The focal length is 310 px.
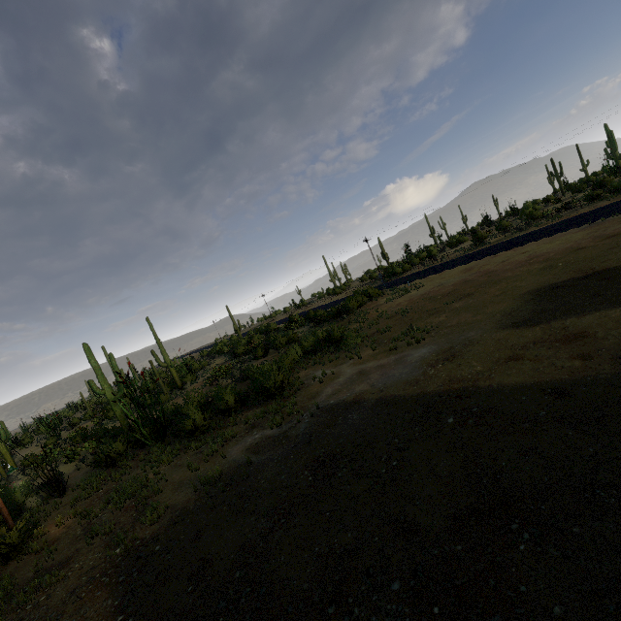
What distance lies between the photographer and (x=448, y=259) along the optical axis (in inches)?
1720

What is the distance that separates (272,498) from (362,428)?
345 centimetres

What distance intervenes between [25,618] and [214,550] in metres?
6.00

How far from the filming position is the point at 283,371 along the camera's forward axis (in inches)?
706

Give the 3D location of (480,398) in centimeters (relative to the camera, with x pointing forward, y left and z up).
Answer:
(883, -484, -250)

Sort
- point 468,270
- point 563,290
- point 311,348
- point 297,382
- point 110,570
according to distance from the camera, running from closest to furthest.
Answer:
point 110,570 → point 563,290 → point 297,382 → point 311,348 → point 468,270

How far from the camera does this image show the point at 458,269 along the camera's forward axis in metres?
31.2

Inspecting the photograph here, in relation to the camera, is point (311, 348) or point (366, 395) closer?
point (366, 395)

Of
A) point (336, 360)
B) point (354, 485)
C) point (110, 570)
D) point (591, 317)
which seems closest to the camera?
point (354, 485)

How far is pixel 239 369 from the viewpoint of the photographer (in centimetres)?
3098

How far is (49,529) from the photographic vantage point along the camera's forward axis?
13.5m

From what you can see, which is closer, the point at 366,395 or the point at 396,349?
the point at 366,395

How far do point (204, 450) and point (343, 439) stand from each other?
8259mm

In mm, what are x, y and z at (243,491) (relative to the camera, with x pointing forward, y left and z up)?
(9727, 2112, -5669)

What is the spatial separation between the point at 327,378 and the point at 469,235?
71536 millimetres

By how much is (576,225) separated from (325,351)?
23.3 m

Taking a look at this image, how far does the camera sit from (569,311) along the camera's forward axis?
11.5m

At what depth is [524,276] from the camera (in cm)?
1898

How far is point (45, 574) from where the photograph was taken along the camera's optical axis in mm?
10227

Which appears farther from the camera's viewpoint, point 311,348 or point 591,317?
point 311,348

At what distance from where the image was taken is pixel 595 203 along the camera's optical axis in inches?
1313

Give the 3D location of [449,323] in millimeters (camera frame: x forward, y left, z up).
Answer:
(16750, -7511, -707)

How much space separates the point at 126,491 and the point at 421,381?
43.2 feet
